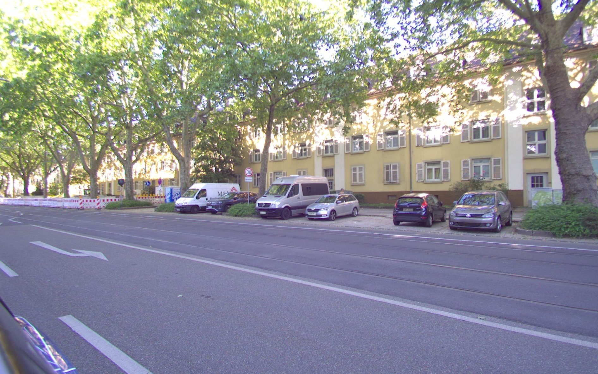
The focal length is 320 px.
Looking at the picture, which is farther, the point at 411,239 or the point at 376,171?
the point at 376,171

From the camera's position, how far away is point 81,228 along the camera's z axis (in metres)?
13.9

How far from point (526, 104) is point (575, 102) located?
1245 centimetres

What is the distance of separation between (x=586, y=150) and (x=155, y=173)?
53672mm

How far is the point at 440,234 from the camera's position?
470 inches

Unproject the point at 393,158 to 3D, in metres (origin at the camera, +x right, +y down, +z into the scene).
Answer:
(8.42, -2.49, 28.15)

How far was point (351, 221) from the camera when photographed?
57.5ft

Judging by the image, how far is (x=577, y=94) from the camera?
11.8 meters

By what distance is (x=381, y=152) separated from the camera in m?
28.9

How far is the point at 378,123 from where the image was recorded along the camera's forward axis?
29121mm

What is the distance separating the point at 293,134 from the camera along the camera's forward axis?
3522 centimetres

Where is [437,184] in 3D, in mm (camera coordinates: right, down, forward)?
(11312, -185, 25898)

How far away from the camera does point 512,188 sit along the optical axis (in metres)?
22.7

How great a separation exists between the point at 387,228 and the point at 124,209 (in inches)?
1122

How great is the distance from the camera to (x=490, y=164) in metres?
23.8

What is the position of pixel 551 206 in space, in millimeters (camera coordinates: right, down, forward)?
(9629, 729, 12209)

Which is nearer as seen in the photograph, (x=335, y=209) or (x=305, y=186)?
(x=335, y=209)

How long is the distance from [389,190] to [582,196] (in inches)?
665

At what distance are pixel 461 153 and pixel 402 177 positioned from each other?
4984 mm

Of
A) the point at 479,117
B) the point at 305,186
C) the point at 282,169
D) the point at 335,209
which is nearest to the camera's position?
the point at 335,209

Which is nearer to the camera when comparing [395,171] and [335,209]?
[335,209]

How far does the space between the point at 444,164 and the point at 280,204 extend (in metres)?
15.0

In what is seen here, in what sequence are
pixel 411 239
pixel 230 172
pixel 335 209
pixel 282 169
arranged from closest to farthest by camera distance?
pixel 411 239, pixel 335 209, pixel 282 169, pixel 230 172
